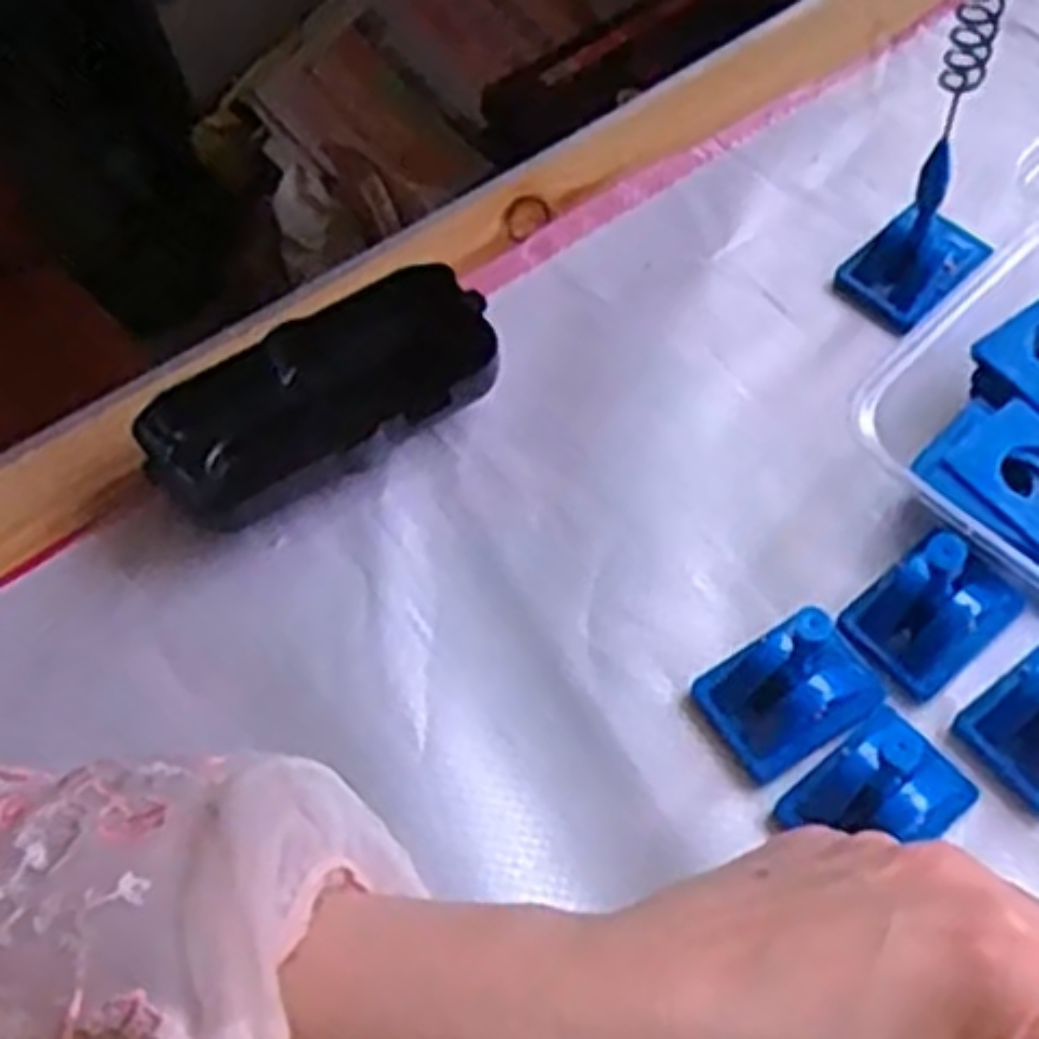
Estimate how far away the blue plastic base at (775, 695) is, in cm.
35.1
